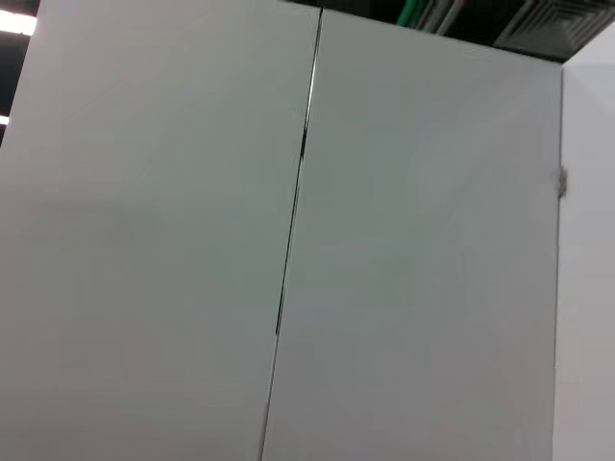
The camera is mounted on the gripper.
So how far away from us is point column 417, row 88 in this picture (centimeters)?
Looks like 92 centimeters.

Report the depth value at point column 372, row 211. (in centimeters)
Close to 85 centimeters.

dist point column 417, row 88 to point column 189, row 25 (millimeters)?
They're about 360 millimeters apart.

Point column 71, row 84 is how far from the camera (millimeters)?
Point column 71, row 84 sits about 812 millimeters away.

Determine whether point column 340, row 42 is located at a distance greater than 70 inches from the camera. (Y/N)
N

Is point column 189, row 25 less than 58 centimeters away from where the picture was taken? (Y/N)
N

